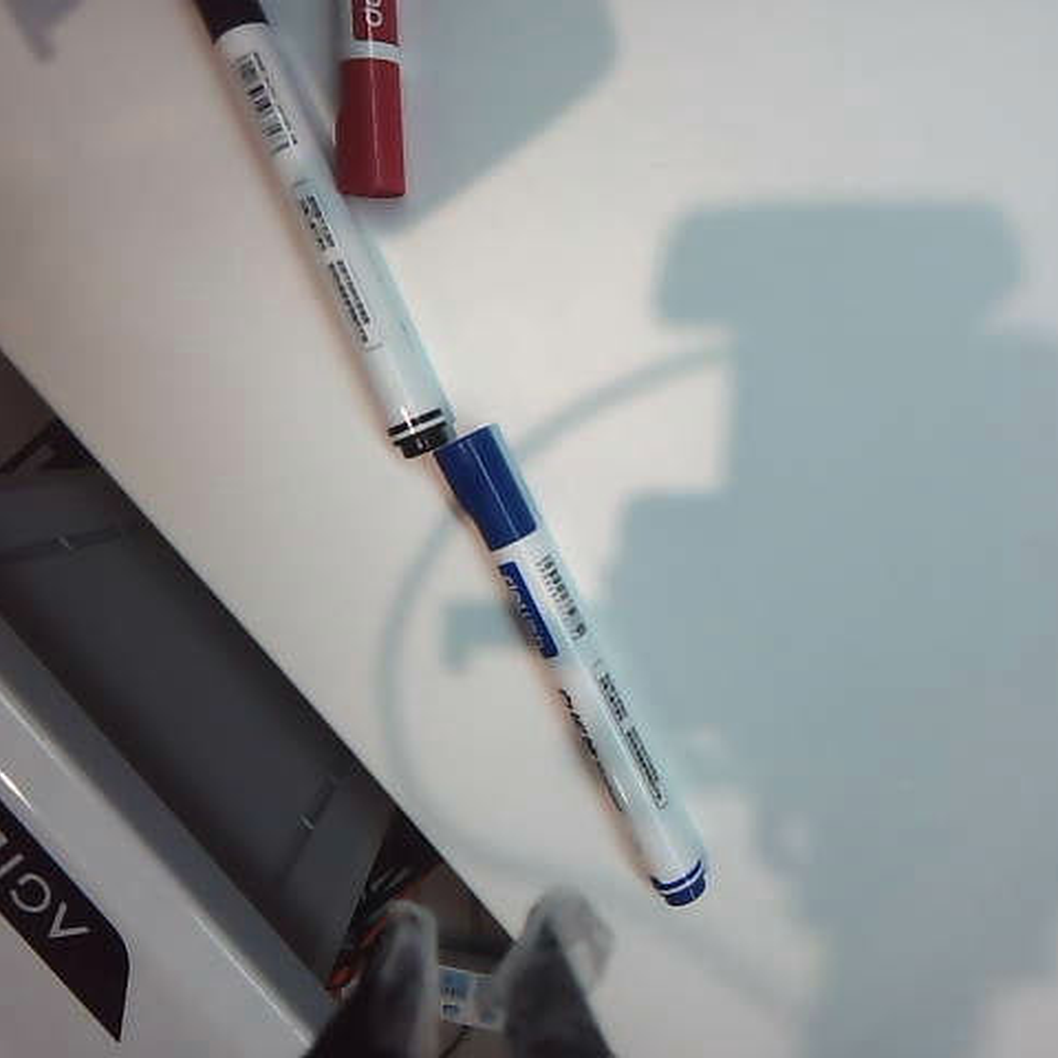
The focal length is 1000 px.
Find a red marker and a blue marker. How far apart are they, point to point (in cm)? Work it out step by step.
Red marker: at (369, 115), depth ~ 24.7 cm
Blue marker: at (477, 463), depth ~ 26.2 cm
Offset in the image plane ~ 8.8 cm
Depth offset = 26.2 - 24.7 = 1.5 cm
Straight-line distance = sqrt(offset in the image plane**2 + depth offset**2) = sqrt(8.8**2 + 1.5**2) = 8.9 cm
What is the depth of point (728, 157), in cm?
25.4
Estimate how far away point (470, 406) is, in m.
0.273
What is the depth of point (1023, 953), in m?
0.291
